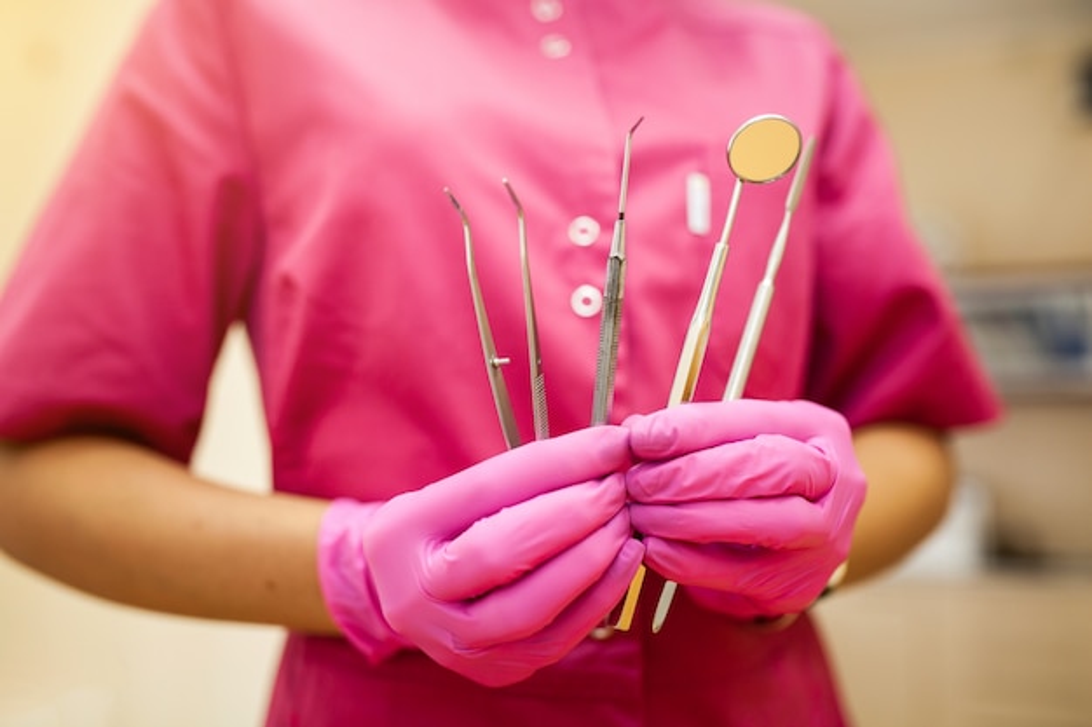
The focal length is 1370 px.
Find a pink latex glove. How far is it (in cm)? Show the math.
Location: (487, 560)
Edges: (330, 609), (627, 511)
Span in the image = sqrt((627 - 330)^2 + (609 - 511)^2) = 313 px
Actual span ≈ 10.1 cm
Distance = focal length * actual span / span in the image = 1370 * 10.1 / 313 = 44.2 cm
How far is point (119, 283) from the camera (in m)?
0.547
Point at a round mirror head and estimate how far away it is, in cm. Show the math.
Location: (764, 149)
Edges: (731, 168), (798, 129)
Span in the image = sqrt((798 - 731)^2 + (168 - 129)^2) = 78 px
Actual span ≈ 2.4 cm
Distance = focal length * actual span / span in the image = 1370 * 2.4 / 78 = 42.2 cm
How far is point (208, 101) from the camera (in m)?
0.574
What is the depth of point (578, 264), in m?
0.531
